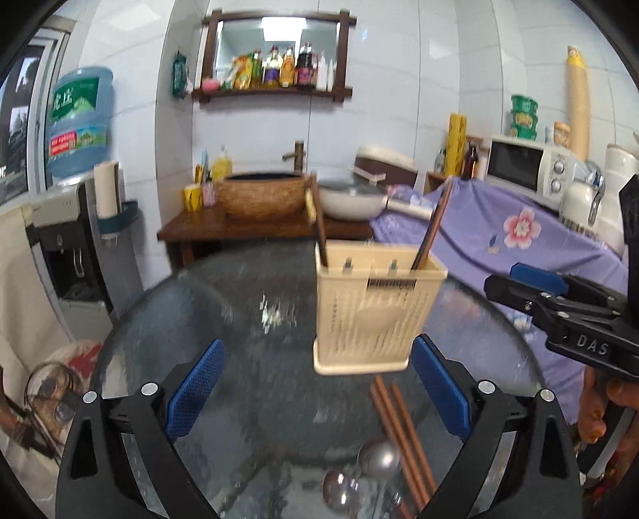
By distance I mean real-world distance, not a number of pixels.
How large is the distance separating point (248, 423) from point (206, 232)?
0.697 meters

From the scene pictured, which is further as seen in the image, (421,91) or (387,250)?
(421,91)

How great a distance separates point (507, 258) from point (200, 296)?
0.906m

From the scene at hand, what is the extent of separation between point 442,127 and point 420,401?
1454 millimetres

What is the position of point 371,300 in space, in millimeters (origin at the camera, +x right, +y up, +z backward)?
(54, -33, -249)

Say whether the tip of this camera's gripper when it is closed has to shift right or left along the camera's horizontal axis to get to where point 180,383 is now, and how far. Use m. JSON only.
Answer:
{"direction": "left", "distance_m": 0.049}

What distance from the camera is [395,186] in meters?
1.010

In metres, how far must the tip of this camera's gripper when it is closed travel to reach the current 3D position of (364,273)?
0.116

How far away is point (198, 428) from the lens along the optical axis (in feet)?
0.701

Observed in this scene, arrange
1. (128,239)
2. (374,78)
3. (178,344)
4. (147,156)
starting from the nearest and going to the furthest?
(178,344) → (147,156) → (128,239) → (374,78)

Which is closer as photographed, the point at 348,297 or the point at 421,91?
the point at 348,297

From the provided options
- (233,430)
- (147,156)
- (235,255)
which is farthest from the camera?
(147,156)

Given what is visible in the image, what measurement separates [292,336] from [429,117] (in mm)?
1385

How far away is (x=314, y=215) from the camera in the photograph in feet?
0.896

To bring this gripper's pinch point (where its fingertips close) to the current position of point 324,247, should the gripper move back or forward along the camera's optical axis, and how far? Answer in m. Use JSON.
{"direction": "forward", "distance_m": 0.150}

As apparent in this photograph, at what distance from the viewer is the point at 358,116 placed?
1072 millimetres

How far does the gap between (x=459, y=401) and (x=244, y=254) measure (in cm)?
60.7

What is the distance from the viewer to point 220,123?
982mm

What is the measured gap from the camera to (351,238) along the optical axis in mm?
887

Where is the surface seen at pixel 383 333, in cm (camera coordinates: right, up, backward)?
(7.6, -7.7, -27.7)

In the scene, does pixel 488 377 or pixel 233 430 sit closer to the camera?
pixel 233 430

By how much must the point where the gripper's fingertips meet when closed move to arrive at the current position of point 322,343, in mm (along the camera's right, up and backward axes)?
(4, -55, -153)

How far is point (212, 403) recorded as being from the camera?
0.248 meters

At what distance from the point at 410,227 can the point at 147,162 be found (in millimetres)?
1005

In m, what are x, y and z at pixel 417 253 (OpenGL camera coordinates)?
(0.125, 0.019, -0.294)

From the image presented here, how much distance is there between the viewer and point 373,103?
1.044m

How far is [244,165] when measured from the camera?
1108mm
